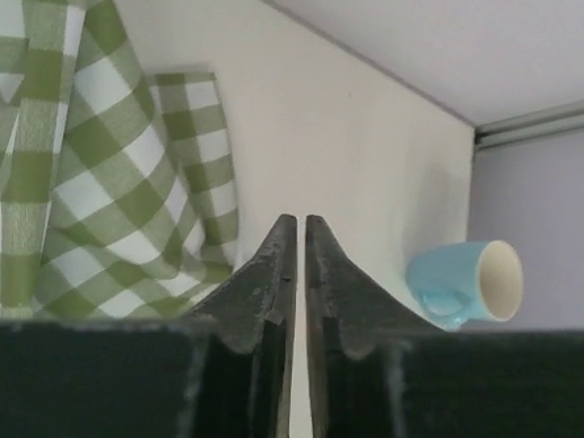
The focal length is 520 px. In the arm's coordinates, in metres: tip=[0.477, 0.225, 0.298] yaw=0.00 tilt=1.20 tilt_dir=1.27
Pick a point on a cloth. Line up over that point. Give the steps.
Cloth: at (95, 203)
Going straight down, the gripper lands at: (72, 249)
Offset right in the picture ≈ 0.002 m
Offset up in the picture ≈ 0.029 m
Picture right, in the arm's axes = (cos(yaw), sin(yaw)) = (cos(0.00), sin(0.00)) = (1.000, 0.000)
Picture up, in the arm's axes = (-sin(yaw), cos(yaw)) = (0.000, 1.000)
Move = offset right * picture right + offset up * picture up = 0.002 * (1.000, 0.000) + 0.029 * (0.000, 1.000) = (0.002, 0.029) m
New position = tip + move = (0.477, 0.225) + (0.002, 0.029) = (0.479, 0.254) m
Length of the move = sqrt(0.002^2 + 0.029^2) = 0.029 m
Lined up before the move (within 0.02 m)? 0.029 >= 0.02, so no
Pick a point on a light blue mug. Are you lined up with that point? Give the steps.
Light blue mug: at (472, 279)
Going straight down, the gripper lands at: (72, 249)
Offset right in the picture ≈ 0.358 m
Offset up in the picture ≈ -0.024 m
Picture right, in the arm's axes = (cos(yaw), sin(yaw)) = (cos(0.00), sin(0.00)) = (1.000, 0.000)
Picture up, in the arm's axes = (-sin(yaw), cos(yaw)) = (0.000, 1.000)
Move = offset right * picture right + offset up * picture up = 0.358 * (1.000, 0.000) + (-0.024) * (0.000, 1.000) = (0.358, -0.024) m
New position = tip + move = (0.477, 0.225) + (0.358, -0.024) = (0.835, 0.201) m
Length of the move = sqrt(0.358^2 + (-0.024)^2) = 0.359 m
Lined up (within 0.02 m)? 0.359 >= 0.02, so no
